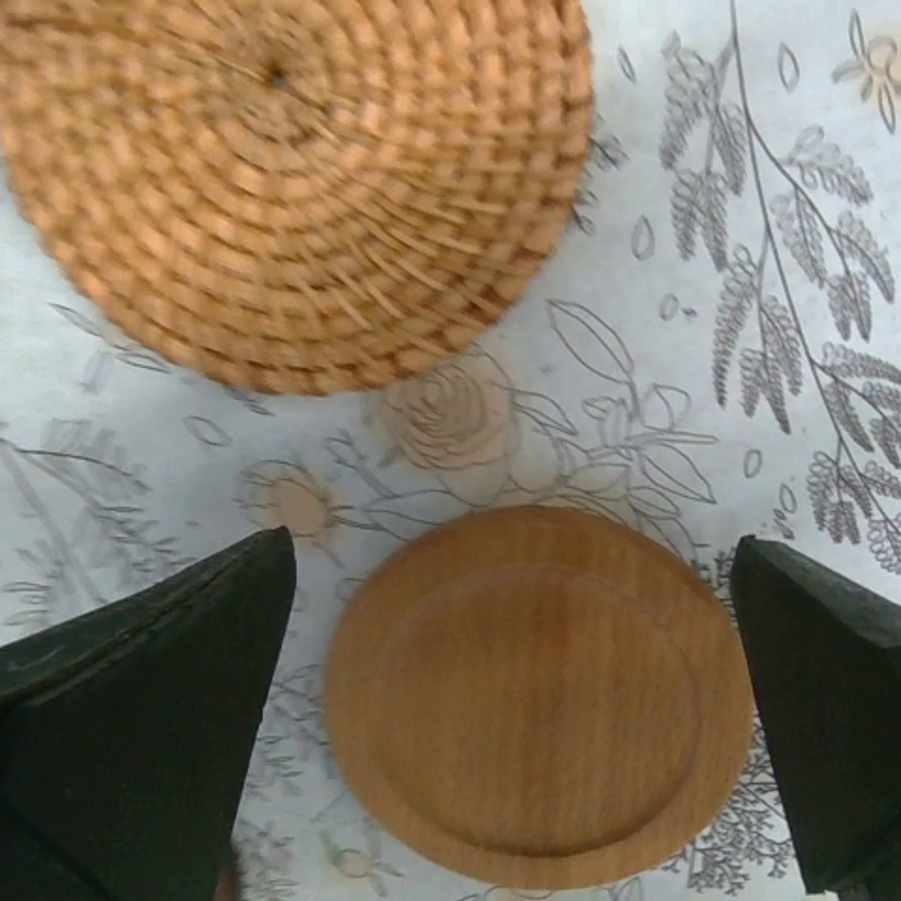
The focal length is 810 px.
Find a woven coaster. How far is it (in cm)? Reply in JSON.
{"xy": [295, 164], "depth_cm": 14.2}
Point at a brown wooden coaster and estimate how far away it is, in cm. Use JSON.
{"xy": [539, 693], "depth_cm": 16.9}
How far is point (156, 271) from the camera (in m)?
0.149
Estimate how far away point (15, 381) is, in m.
0.162
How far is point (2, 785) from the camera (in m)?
0.066
